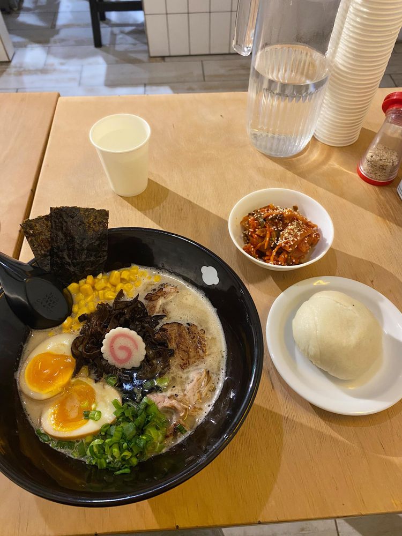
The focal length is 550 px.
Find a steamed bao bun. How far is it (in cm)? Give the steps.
Pixel: (337, 334)
Opposite edges: (302, 304), (371, 363)
Size in the image = sqrt((371 - 302)^2 + (363 - 304)^2) = 91 px
Physical size ≈ 7.5 cm
Distance from the camera = focal length * physical size / size in the image = 550 * 7.5 / 91 = 45.3 cm
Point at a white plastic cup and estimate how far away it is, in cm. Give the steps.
Pixel: (123, 152)
Opposite edges: (115, 114), (132, 195)
Size in the image = sqrt((132 - 115)^2 + (195 - 114)^2) = 83 px
Physical size ≈ 8.6 cm
Distance from the camera = focal length * physical size / size in the image = 550 * 8.6 / 83 = 57.0 cm
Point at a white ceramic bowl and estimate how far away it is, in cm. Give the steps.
Pixel: (282, 201)
Opposite edges: (231, 211), (333, 231)
Size in the image = sqrt((333 - 231)^2 + (231 - 211)^2) = 104 px
Physical size ≈ 10.3 cm
Distance from the camera = focal length * physical size / size in the image = 550 * 10.3 / 104 = 54.5 cm
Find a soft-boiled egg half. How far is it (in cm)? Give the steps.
Pixel: (75, 407)
Opposite edges: (43, 429), (115, 389)
Size in the image = sqrt((115 - 43)^2 + (429 - 389)^2) = 82 px
Physical size ≈ 6.7 cm
Distance from the camera = focal length * physical size / size in the image = 550 * 6.7 / 82 = 44.9 cm
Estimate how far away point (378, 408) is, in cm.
43.5
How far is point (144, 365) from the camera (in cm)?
46.3
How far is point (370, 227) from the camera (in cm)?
56.6
